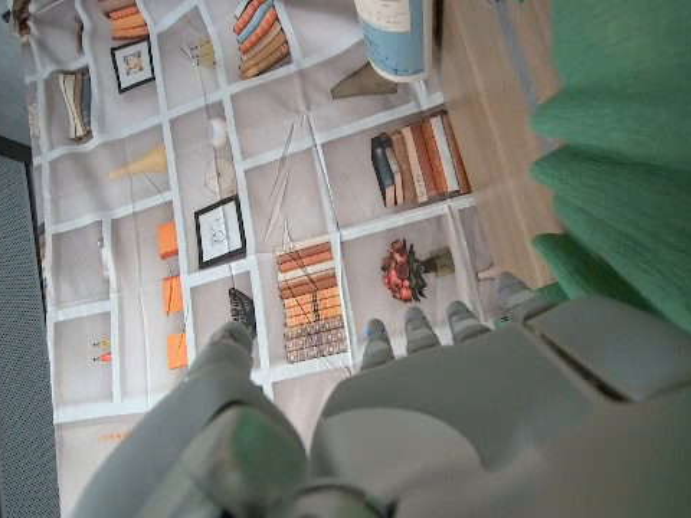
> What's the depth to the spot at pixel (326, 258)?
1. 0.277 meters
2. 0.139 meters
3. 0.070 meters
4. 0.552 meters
4
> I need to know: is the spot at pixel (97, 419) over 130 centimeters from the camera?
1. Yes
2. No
2
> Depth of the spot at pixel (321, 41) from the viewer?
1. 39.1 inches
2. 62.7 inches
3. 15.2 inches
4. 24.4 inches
4
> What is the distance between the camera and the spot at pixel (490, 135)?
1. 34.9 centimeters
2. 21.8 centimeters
1
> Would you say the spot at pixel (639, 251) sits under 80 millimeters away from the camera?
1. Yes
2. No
2
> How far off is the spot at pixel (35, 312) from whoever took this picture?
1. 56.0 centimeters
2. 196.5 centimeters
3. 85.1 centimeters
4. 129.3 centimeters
4
